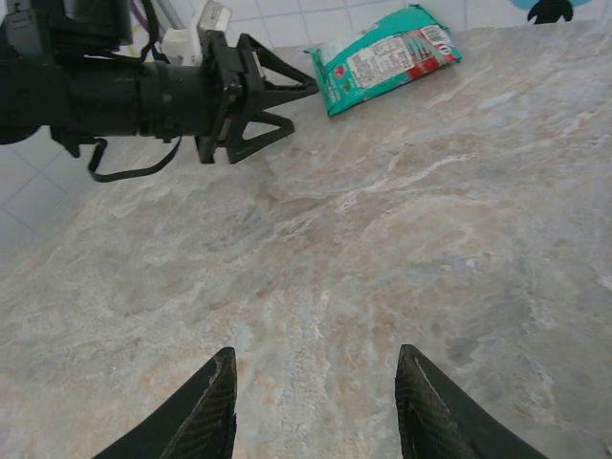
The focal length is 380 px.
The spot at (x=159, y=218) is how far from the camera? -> 15.8 inches.
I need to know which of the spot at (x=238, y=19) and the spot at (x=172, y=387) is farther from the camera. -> The spot at (x=238, y=19).
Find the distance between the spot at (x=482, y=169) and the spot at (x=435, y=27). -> 7.5 inches.
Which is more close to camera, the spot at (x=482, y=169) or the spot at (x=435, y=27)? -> The spot at (x=482, y=169).
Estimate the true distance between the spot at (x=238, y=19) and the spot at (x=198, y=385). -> 24.9 inches.
